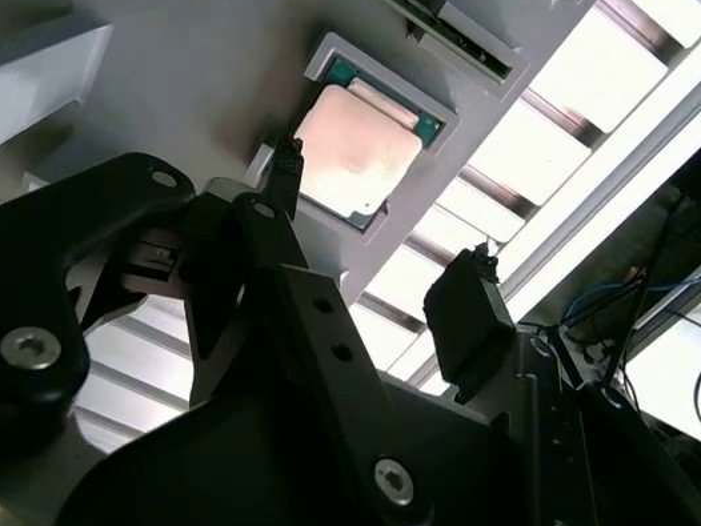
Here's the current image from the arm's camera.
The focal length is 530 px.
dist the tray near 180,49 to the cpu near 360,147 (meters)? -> 0.075m
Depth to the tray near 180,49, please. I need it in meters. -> 0.192m
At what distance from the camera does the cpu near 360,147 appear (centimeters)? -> 19.7cm
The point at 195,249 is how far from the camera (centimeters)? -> 10.5cm
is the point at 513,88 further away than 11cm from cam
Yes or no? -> Yes
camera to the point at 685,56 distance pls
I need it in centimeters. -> 20.2cm
